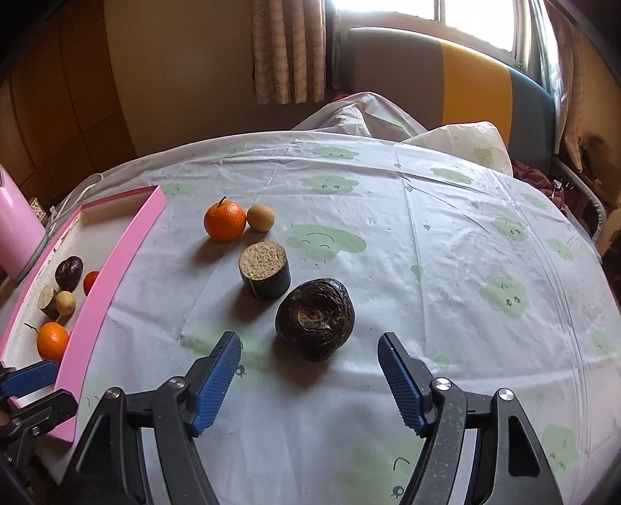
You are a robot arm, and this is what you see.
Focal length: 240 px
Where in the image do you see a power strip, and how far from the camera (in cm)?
I don't see the power strip anywhere in the frame.
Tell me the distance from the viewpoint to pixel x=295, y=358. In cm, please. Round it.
About 14 cm from the camera.
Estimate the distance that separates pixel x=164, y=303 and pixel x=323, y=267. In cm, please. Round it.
They're about 13 cm apart.
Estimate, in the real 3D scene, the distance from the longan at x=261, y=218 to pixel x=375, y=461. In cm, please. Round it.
approx 20 cm
